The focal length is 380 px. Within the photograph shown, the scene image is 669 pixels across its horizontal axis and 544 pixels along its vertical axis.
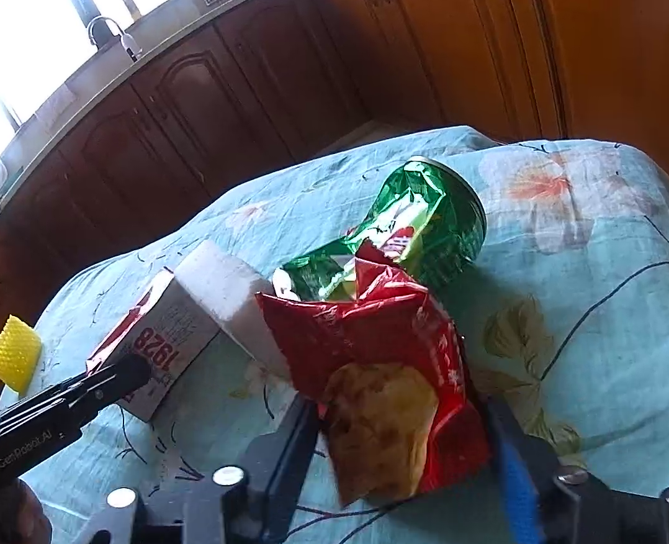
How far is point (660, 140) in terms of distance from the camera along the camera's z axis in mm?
403

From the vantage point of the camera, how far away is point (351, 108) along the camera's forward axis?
1.303 metres

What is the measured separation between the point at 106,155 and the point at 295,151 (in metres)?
0.682

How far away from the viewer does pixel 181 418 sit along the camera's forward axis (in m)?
0.187

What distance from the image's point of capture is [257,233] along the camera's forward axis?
0.919 ft

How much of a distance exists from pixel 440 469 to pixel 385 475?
0.058 ft

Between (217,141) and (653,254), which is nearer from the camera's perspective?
(653,254)

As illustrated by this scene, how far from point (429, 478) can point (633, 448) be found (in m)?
0.062

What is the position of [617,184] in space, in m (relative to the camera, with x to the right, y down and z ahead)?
(0.136, -0.047, 0.146)

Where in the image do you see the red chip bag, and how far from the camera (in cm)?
(388,373), 10.2 cm

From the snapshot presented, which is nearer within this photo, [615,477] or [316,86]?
[615,477]

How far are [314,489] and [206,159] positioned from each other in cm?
128.1

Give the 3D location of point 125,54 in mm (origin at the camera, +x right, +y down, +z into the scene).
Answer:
(-919, -917, 1249)

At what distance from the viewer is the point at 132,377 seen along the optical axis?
0.185m

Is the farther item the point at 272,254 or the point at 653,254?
the point at 272,254

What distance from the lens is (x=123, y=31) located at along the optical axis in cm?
117.8

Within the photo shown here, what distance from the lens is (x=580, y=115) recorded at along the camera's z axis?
0.536 meters

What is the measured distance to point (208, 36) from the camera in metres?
1.048
